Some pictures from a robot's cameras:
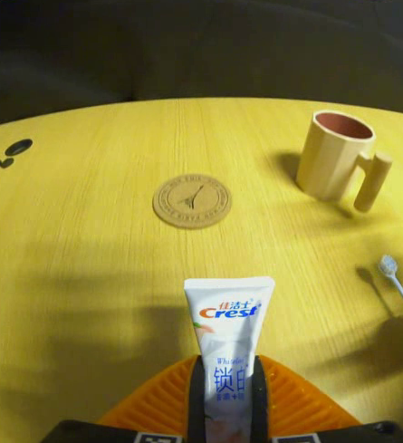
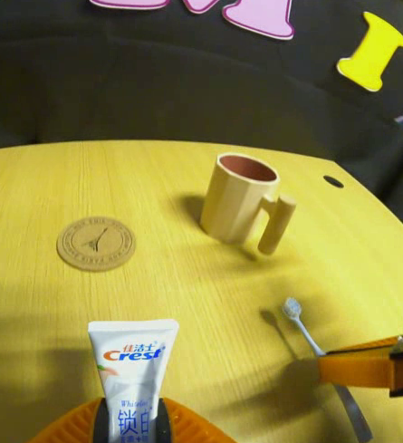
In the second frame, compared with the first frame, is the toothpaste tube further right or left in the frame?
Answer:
left
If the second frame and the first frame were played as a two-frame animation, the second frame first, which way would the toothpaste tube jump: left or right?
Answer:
right
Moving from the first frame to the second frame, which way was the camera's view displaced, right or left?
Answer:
right
